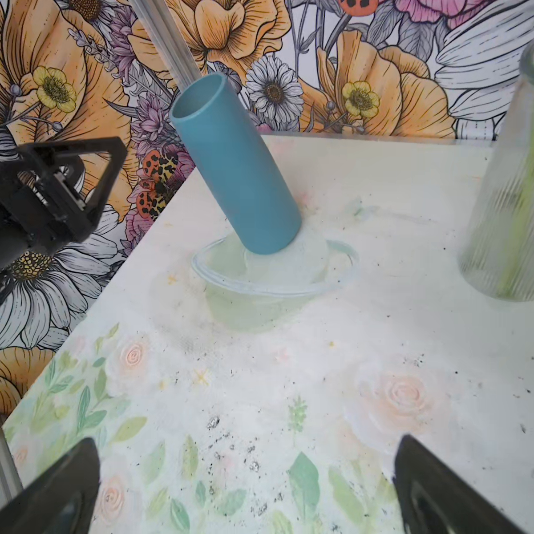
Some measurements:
**Question:** What is the current distance between the fingertips and the blue vase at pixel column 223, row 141? Report lengths in cm.
**Answer:** roughly 29.0 cm

